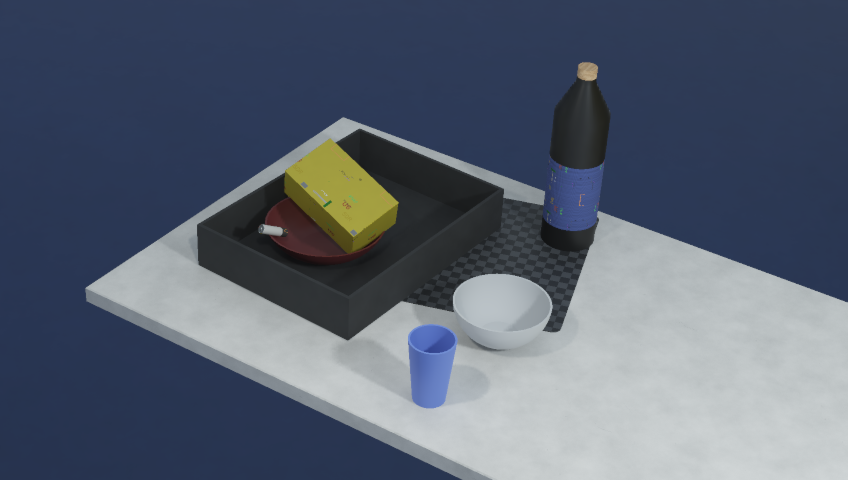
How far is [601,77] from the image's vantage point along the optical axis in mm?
4980

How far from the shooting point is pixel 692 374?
2.167 m

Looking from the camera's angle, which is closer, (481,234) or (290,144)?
(481,234)

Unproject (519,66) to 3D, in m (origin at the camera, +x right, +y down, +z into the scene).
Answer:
(0.321, -0.583, 5.017)

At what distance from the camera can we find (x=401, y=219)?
8.084 ft

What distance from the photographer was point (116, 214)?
4142 mm

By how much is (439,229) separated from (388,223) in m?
0.134

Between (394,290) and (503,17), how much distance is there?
3220 millimetres

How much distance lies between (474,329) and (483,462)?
22.7 centimetres

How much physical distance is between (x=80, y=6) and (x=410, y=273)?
3.307 m

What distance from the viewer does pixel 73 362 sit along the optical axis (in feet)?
11.792

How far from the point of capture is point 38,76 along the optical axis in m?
4.789

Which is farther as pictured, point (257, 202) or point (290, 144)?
point (290, 144)

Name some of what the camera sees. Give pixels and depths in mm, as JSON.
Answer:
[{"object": "battery", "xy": [273, 230], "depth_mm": 2317}, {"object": "cup", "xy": [431, 363], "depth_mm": 2019}]

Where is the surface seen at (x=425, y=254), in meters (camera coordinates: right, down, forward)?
(0.002, 0.022, 2.287)

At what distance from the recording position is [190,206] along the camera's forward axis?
4.195 meters

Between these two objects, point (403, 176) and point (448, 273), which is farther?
point (403, 176)

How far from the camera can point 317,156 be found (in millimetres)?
2338
